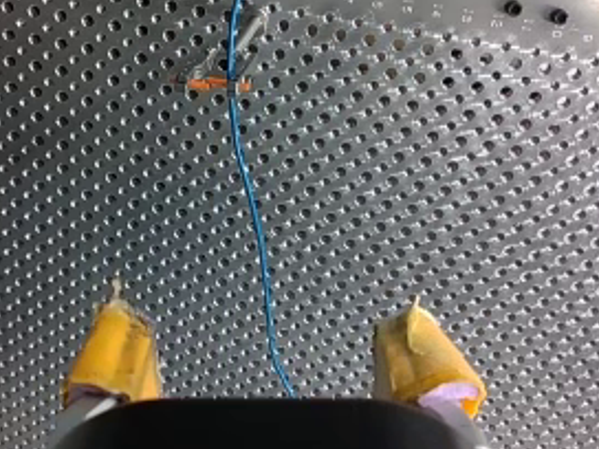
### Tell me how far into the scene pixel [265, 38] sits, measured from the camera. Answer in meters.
0.470 meters

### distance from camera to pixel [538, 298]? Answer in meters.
0.549 meters

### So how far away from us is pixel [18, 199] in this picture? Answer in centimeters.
54.3 centimeters

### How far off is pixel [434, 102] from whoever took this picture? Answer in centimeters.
48.2 centimeters

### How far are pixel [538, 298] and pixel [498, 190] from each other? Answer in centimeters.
10.4 centimeters

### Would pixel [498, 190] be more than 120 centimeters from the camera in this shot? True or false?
false

